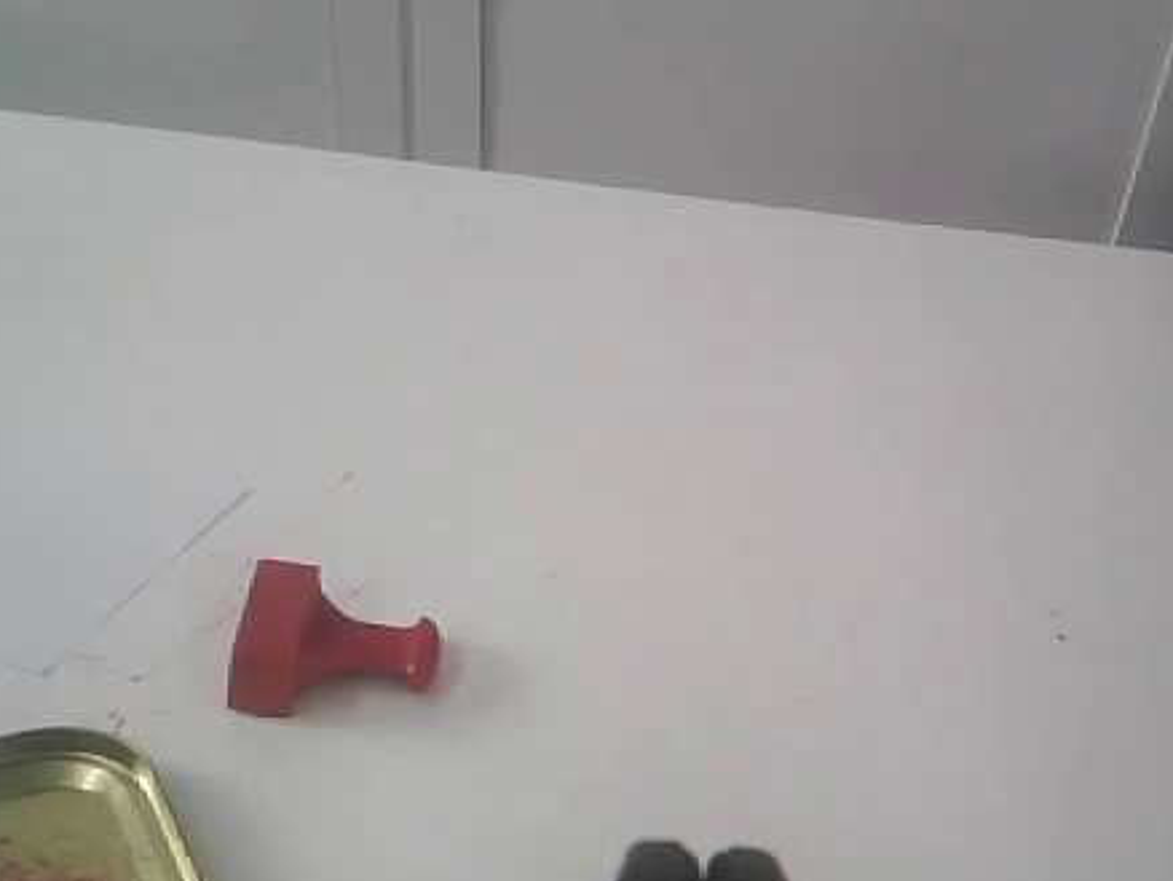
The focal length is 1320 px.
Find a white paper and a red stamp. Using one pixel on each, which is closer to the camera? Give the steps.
White paper: at (9, 523), depth ≈ 41.8 cm
Red stamp: at (325, 644), depth ≈ 36.5 cm
Comparison: 36.5 < 41.8
Answer: red stamp
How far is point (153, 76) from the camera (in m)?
0.873
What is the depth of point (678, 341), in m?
0.560
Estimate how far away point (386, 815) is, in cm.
33.6
